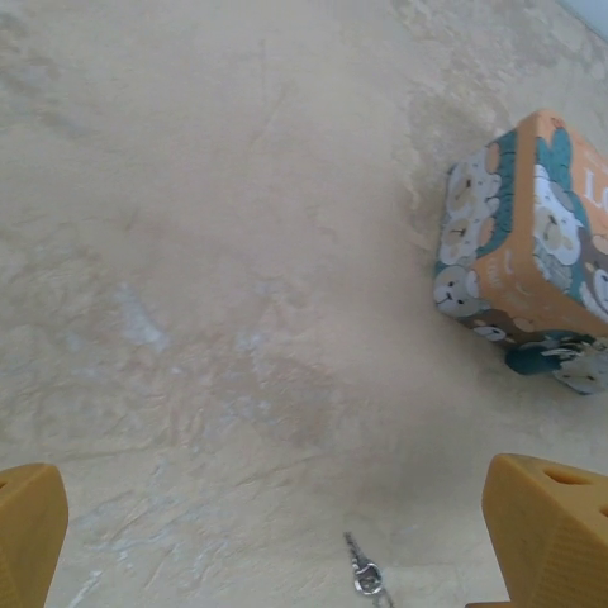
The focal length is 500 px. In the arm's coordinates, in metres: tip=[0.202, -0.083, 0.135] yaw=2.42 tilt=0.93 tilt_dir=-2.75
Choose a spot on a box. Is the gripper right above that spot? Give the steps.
Box: pixel (556, 253)
Spot straight below the gripper: (117, 483)
Gap right in the image ≈ 0.205 m
Gap up in the image ≈ 0.117 m
Image right, in the arm's axes = (cos(yaw), sin(yaw)) = (cos(2.42), sin(2.42)) = (-0.751, 0.661)
Image up, in the arm's axes = (-sin(yaw), cos(yaw)) = (-0.661, -0.751)
Move = gap right * image right + gap up * image up = 0.205 * (-0.751, 0.661) + 0.117 * (-0.661, -0.751) = (-0.231, 0.048) m
New position = tip + move = (0.202, -0.083) + (-0.231, 0.048) = (-0.029, -0.035) m
Distance to move = sqrt((-0.231)^2 + 0.048^2) = 0.236 m
Lined up (within 0.02 m)? 0.236 >= 0.02, so no
